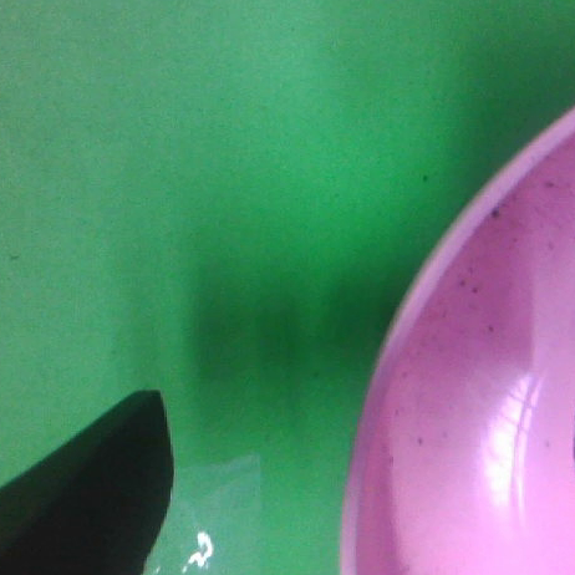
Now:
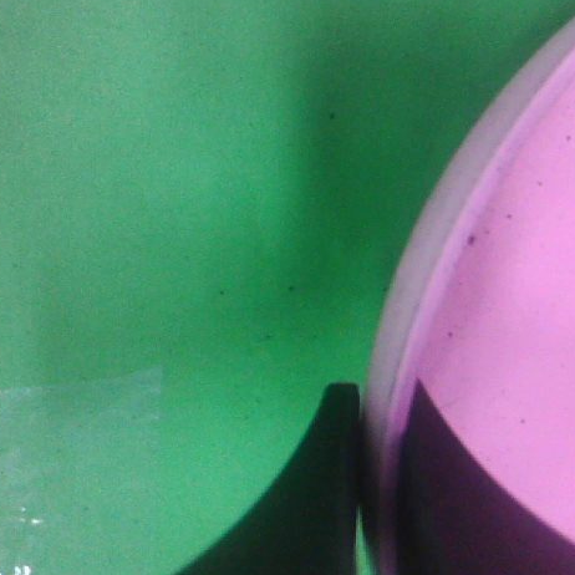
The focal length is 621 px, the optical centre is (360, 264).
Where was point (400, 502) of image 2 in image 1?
on the gripper
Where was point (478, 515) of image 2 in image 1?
on the gripper
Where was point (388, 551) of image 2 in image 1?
on the gripper
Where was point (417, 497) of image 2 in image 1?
on the gripper
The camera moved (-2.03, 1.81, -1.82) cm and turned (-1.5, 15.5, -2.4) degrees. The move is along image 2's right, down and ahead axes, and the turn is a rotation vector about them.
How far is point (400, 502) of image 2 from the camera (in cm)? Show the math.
In image 1: it moves with the camera, so can't triangulate
Estimated depth ≈ 8.2 cm
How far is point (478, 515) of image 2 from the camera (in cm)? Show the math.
In image 1: it moves with the camera, so can't triangulate
Estimated depth ≈ 7.5 cm
